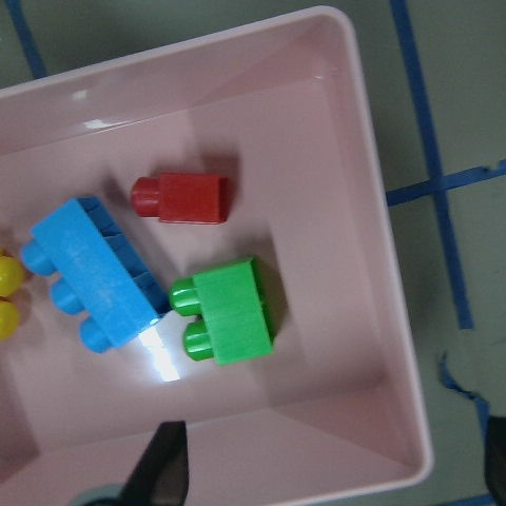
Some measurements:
[INFO] Wrist image vertical direction from the tool axis for the box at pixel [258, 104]: up
[INFO] TCP aim correction toward the red block: 90 mm left, 76 mm up
[INFO] left or right from the fingertips to the box: left
[INFO] the box depth estimate: 327 mm
